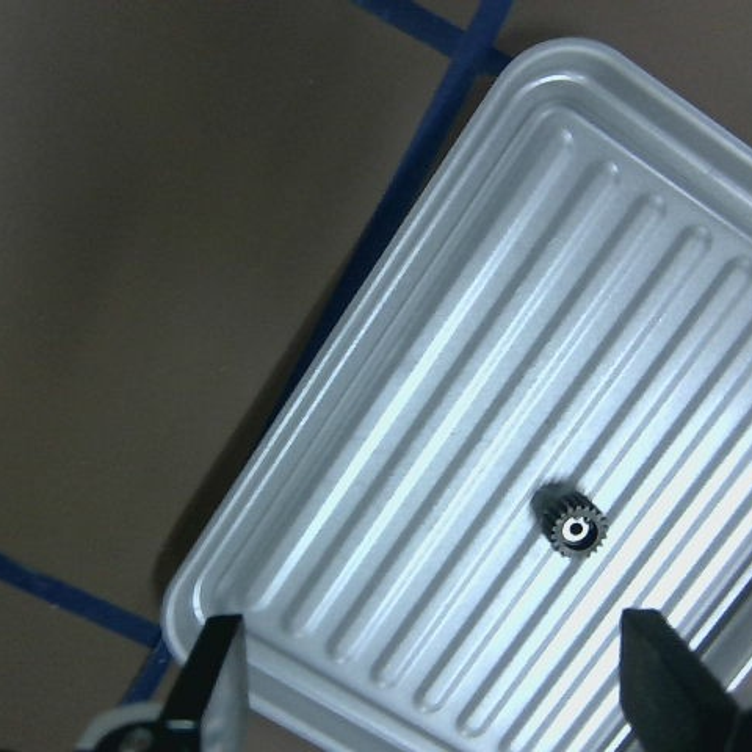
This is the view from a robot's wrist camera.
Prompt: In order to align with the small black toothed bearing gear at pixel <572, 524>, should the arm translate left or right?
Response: right

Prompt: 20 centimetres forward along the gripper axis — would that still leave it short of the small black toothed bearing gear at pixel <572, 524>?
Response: no

